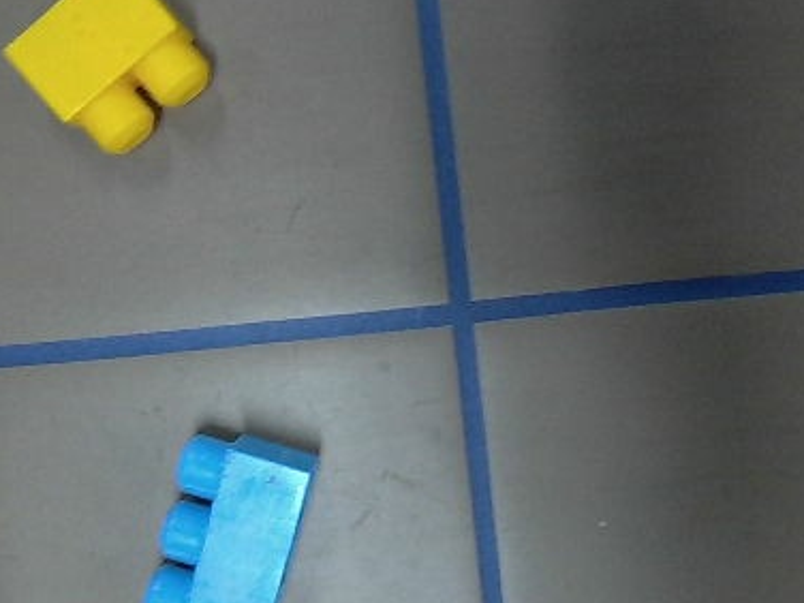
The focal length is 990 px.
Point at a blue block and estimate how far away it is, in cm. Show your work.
Location: (229, 535)
Edges: (164, 526), (287, 562)
Span in the image = √((287 - 164)² + (562 - 526)²) = 128 px
True span ≈ 5.8 cm
Distance = focal length × true span / span in the image = 990 × 5.8 / 128 = 44.9 cm
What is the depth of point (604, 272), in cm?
44.9
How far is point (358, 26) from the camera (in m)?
0.431
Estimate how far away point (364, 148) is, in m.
0.439
